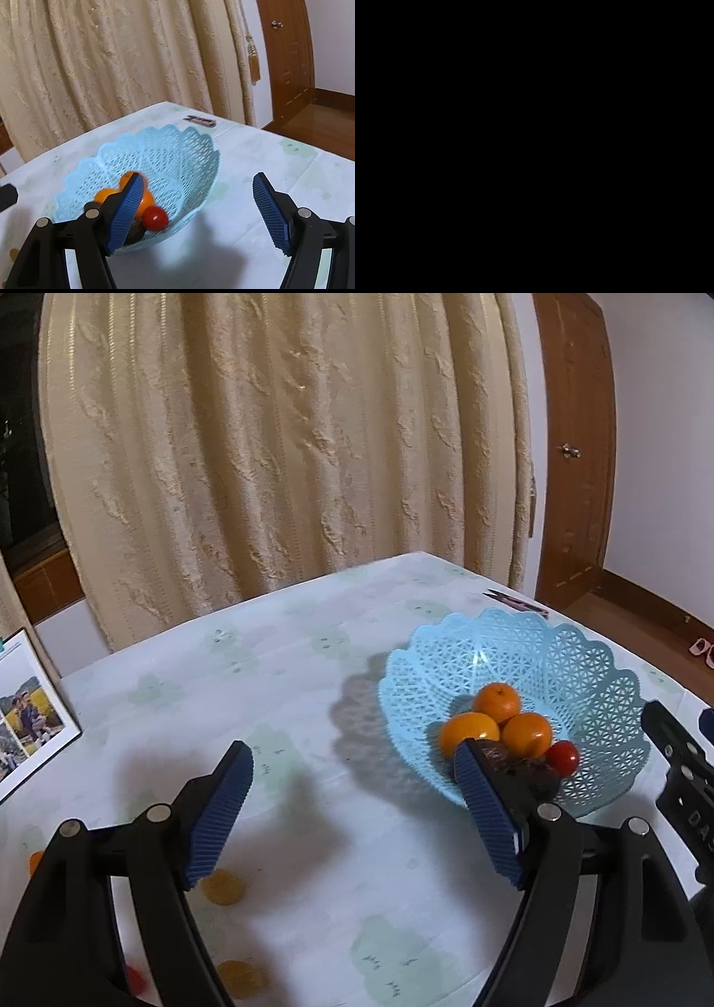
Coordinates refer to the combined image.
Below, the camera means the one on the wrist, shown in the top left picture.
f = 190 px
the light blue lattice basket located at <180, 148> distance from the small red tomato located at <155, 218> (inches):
4.8
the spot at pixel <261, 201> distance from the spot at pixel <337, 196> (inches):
5.5
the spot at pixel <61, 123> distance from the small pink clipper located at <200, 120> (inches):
23.0
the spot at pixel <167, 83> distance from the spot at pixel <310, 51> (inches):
74.0
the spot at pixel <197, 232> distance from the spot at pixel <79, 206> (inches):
6.1
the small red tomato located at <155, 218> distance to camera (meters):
0.179
